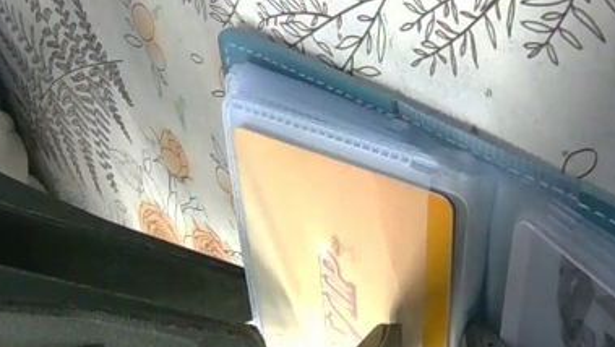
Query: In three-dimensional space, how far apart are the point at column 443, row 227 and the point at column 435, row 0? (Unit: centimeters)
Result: About 4.1 centimeters
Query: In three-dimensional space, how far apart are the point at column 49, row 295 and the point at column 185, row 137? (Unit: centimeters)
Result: About 8.5 centimeters
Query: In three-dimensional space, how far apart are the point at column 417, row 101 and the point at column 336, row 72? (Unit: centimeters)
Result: About 2.4 centimeters
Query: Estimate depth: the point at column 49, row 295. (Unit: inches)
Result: About 6.1 inches
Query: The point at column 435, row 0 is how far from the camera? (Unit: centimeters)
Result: About 12.3 centimeters
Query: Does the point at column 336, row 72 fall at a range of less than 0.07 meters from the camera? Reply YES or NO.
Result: NO
